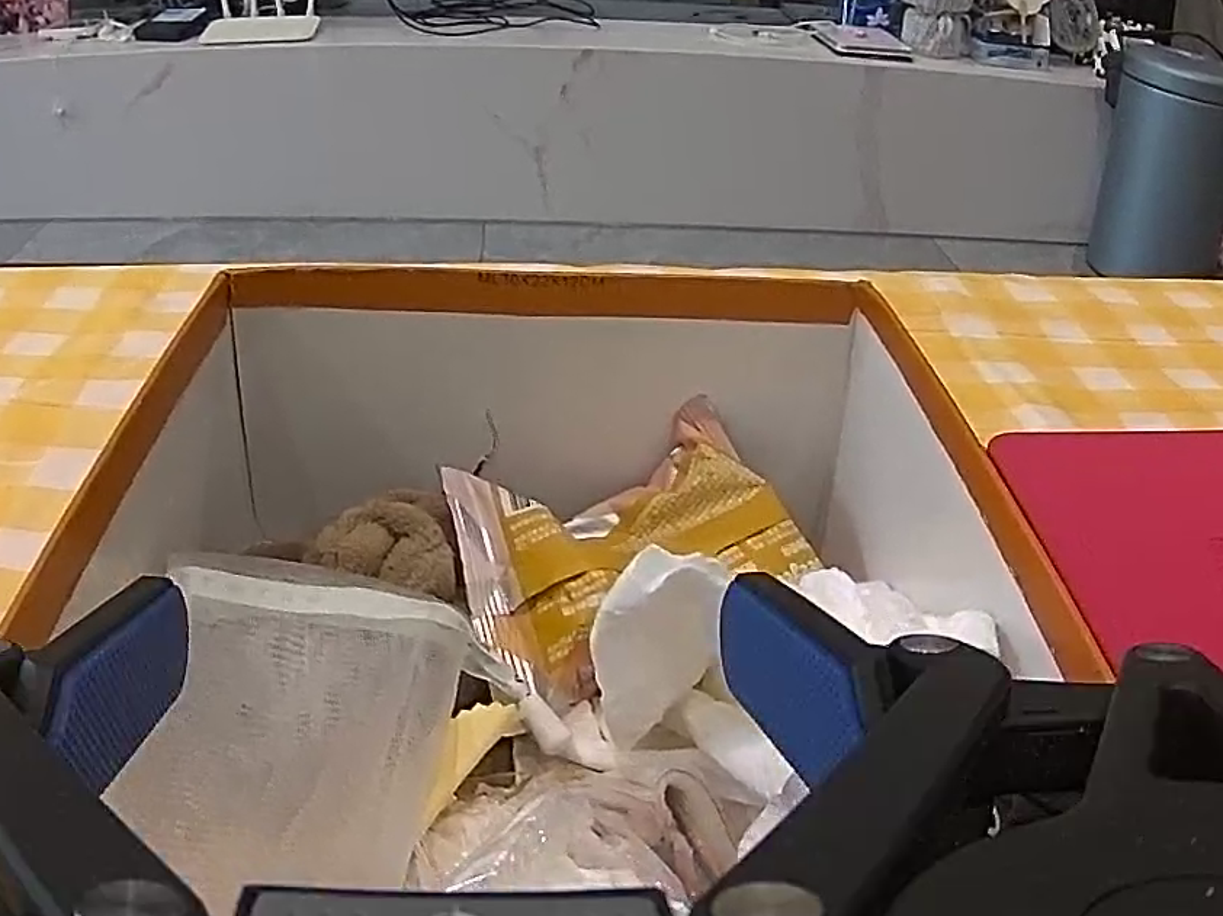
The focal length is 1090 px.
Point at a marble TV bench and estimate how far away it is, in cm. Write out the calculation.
Pixel: (333, 137)
Edge pixels: (339, 219), (341, 37)
Span in pixels = sqrt((341 - 339)**2 + (219 - 37)**2) = 182 px
Physical span ~ 29.7 cm
Distance = focal length * physical span / span in pixels = 1090 * 29.7 / 182 = 177.9 cm
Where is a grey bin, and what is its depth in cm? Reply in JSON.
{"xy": [1168, 158], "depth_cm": 142.2}
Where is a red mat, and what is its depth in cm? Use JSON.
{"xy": [1219, 558], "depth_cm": 18.8}
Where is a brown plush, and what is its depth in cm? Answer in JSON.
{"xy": [384, 536], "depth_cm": 30.0}
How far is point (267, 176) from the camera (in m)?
1.734
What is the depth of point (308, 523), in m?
0.376
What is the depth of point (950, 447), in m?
0.248
